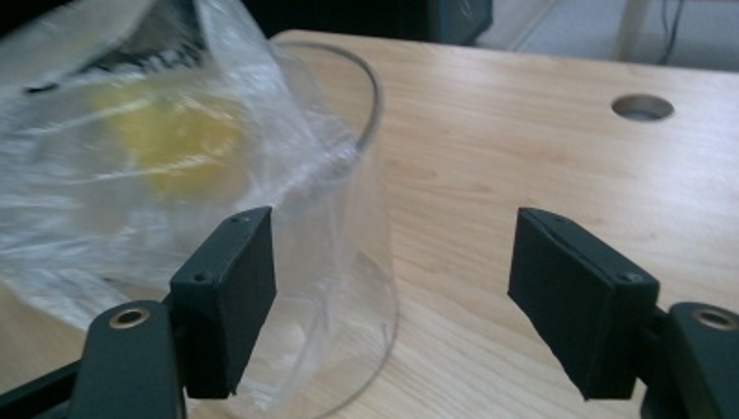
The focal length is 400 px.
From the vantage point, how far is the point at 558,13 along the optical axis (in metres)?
2.070

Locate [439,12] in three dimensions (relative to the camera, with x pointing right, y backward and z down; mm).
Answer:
(267, -1534, -752)

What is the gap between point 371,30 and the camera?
1.453 m

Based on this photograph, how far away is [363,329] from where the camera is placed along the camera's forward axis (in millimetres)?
264

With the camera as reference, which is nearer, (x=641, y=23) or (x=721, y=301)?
(x=721, y=301)

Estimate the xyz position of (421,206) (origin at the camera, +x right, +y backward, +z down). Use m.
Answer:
(0.043, -0.335, -0.002)

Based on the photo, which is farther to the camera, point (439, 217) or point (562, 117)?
point (562, 117)

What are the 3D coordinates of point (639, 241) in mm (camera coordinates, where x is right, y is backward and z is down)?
(184, -277, 22)

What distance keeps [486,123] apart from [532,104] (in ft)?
0.181

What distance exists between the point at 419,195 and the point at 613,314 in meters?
0.277

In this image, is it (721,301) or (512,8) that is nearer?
(721,301)

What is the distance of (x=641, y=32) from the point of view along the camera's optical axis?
1.603 meters

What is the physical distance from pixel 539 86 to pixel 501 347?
1.017 ft

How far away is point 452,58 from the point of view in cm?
52.0

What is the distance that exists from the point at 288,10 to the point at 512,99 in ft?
3.785

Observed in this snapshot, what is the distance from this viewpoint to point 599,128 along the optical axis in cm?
37.0

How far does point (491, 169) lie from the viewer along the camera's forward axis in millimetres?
354

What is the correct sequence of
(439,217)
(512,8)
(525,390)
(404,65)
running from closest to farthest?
(525,390) → (439,217) → (404,65) → (512,8)

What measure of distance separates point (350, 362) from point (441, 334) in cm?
5.9

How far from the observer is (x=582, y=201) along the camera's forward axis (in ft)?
1.021

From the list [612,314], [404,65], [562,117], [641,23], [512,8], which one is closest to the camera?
[612,314]

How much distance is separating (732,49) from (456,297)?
198.4cm

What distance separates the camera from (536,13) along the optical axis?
2.115 metres
